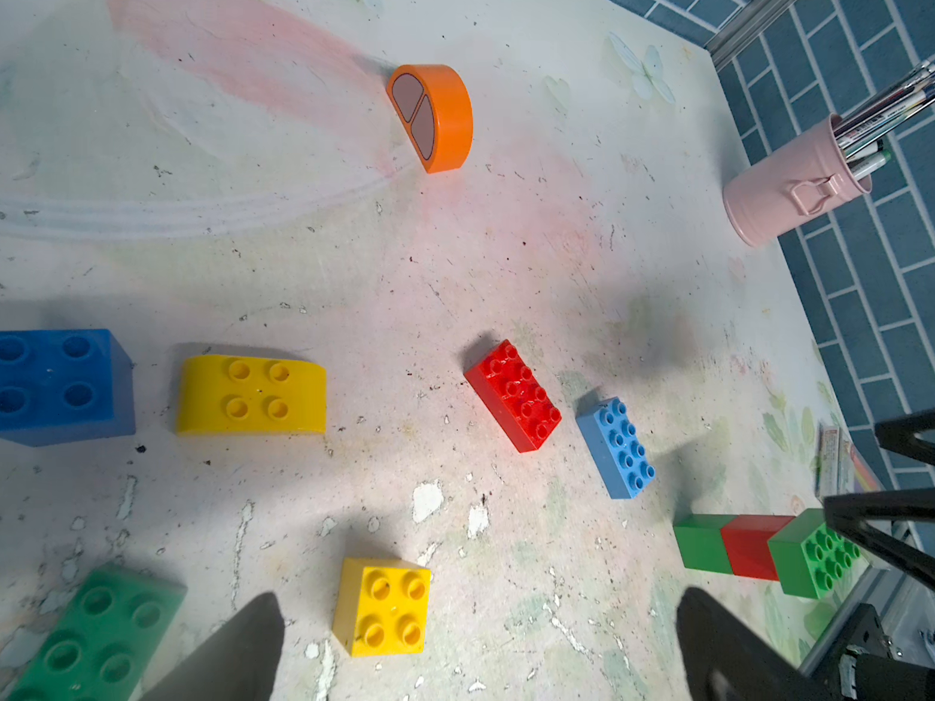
I need to move sideways to line up with the orange rounded brick at 433,116, and the move is 30 mm left.
Your fingertips get to the yellow square at 383,605 if you move the hand 41 mm left, 73 mm down and 48 mm forward.
The approach depth from the fingertips to the orange rounded brick at 433,116 is about 243 mm.
For the arm to point straight at the orange rounded brick at 433,116, its up/down shift in the gripper's own frame is 106 mm up.
